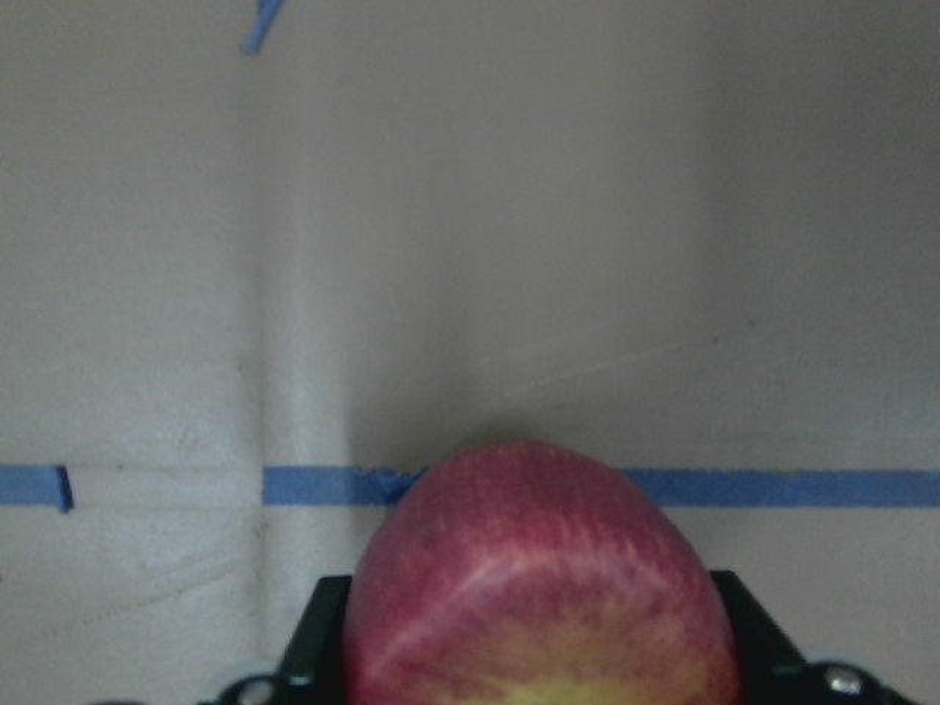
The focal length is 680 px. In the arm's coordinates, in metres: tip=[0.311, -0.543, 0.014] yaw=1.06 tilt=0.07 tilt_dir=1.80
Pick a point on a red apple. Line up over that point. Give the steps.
Red apple: at (523, 579)
Spot straight below the gripper: (523, 598)
Gap right in the image ≈ -0.004 m
Gap up in the image ≈ 0.018 m
Image right, in the arm's axes = (cos(yaw), sin(yaw)) = (cos(1.06), sin(1.06)) = (0.489, 0.872)
Image up, in the arm's axes = (-sin(yaw), cos(yaw)) = (-0.872, 0.489)
Move = gap right × image right + gap up × image up = -0.004 × (0.489, 0.872) + 0.018 × (-0.872, 0.489) = (-0.018, 0.005) m
Target = tip + move = (0.311, -0.543) + (-0.018, 0.005) = (0.293, -0.538) m
Length of the move = √((-0.018)² + 0.005²) = 0.019 m
Lined up to begin with (within 0.02 m)? 0.019 < 0.02, so yes
